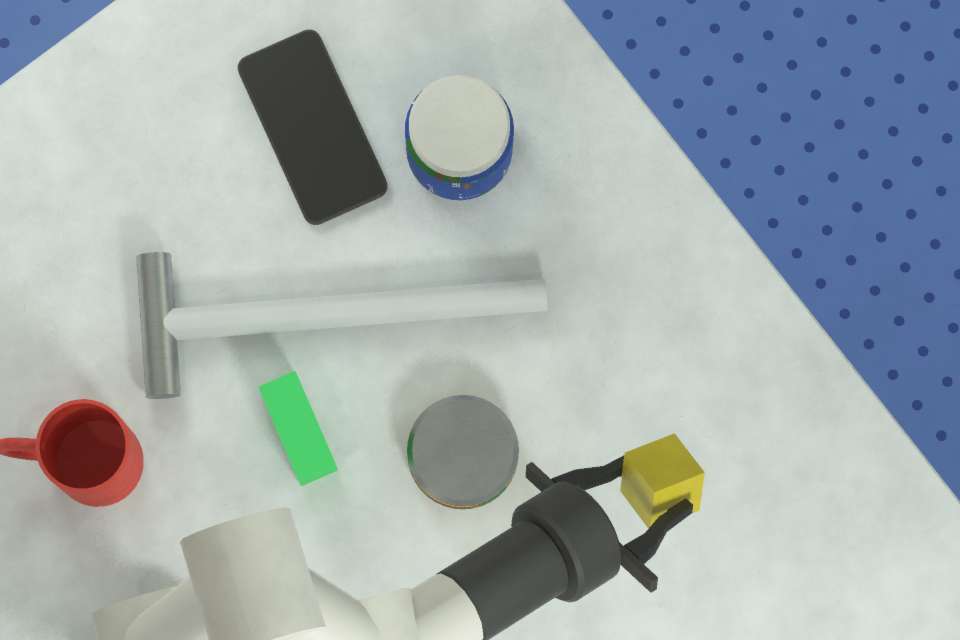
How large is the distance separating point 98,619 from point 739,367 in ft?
1.752

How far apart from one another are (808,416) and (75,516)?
568 millimetres

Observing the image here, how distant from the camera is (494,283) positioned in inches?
101.59

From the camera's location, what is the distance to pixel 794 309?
2598mm

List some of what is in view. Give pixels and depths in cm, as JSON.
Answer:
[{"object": "cube", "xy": [660, 478], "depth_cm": 231.0}, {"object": "mug", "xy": [84, 452], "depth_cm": 257.4}]

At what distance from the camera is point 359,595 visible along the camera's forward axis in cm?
256.4

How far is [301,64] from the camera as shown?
2.616 m

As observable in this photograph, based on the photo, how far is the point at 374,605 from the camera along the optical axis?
2186 mm

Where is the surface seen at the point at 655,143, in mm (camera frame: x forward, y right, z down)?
(2617, 137, -138)

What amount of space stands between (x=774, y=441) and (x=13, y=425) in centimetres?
58.5

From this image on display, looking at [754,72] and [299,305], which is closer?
[299,305]

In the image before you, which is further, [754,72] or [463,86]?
[754,72]

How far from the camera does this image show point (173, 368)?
8.419ft

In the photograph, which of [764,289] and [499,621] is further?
[764,289]

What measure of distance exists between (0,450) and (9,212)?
21.1 centimetres

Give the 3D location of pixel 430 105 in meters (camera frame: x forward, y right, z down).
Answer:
(2.521, -0.037, -0.161)

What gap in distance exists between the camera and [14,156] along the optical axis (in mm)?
2612

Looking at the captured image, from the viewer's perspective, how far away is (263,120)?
260.9cm
